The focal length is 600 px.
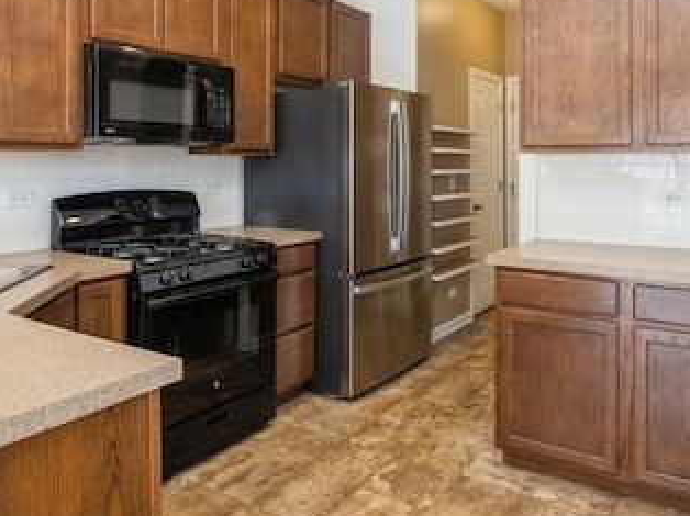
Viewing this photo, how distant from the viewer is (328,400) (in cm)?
348

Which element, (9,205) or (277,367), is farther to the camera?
(277,367)

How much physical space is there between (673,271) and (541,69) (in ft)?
3.37

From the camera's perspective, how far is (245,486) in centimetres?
266

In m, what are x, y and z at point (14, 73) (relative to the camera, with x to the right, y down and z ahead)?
(-1.25, -0.73, 2.38)

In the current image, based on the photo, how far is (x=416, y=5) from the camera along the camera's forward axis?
12.6 feet

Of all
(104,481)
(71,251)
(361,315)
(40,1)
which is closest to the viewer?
(104,481)

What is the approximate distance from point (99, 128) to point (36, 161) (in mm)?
442

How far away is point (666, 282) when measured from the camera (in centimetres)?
209

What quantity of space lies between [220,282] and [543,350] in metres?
1.43

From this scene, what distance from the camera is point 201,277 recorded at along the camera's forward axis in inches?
107

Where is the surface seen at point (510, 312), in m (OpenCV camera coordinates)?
(0.70, 0.21, 2.48)

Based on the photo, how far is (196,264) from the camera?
2701 mm

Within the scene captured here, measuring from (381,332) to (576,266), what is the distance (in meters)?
1.52

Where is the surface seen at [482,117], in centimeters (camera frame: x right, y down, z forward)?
(117, -120, 481)

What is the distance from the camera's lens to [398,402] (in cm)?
340

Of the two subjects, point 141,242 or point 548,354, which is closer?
point 548,354

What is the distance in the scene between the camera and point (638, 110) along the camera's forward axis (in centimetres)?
228

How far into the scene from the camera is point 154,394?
1.21 meters

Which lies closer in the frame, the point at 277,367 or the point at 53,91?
the point at 53,91

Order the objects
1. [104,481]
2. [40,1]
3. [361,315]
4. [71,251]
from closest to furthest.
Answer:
[104,481]
[40,1]
[71,251]
[361,315]

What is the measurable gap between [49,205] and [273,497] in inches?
63.8

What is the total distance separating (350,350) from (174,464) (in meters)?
1.05
